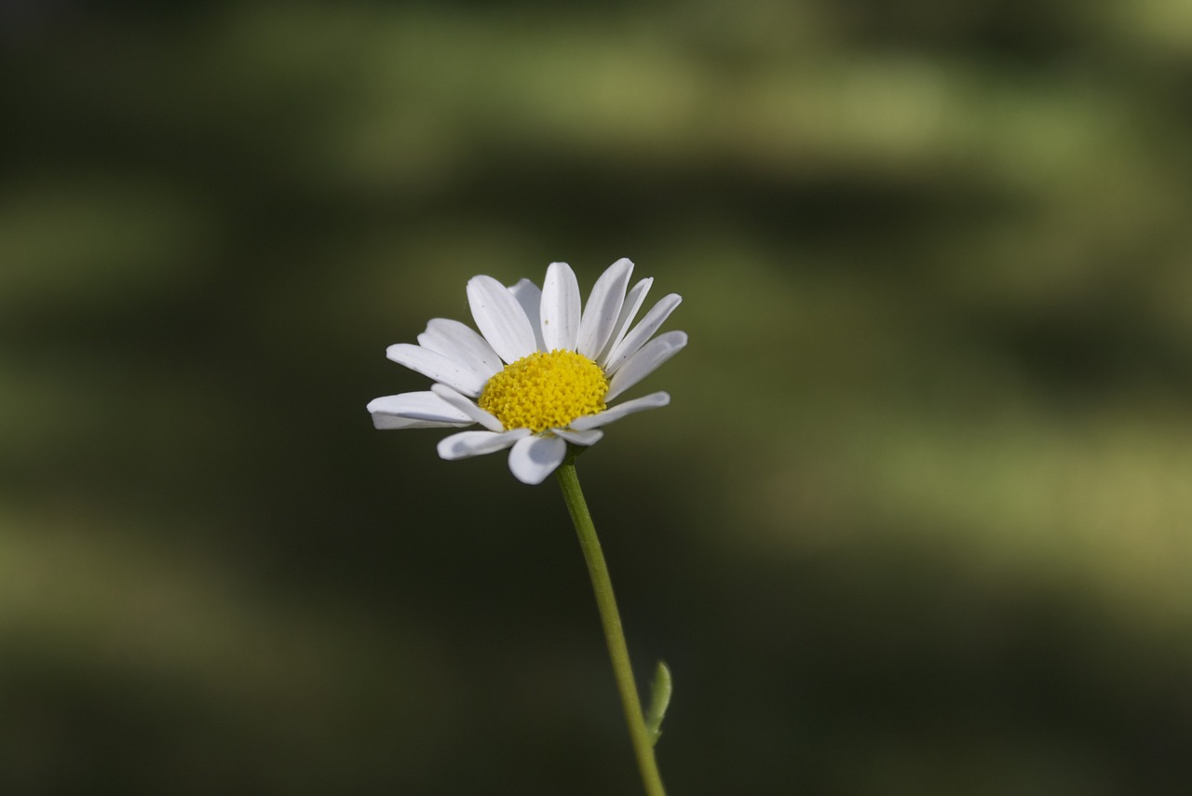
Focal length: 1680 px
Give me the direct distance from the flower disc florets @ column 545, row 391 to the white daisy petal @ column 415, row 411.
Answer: about 0.5in
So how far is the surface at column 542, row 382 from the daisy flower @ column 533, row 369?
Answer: about 0.1in
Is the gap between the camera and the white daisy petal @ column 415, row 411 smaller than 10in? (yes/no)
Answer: yes
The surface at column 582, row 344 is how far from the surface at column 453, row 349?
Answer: about 0.5in
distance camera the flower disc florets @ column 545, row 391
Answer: about 5.6in
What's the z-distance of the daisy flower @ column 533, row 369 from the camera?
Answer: about 5.7in
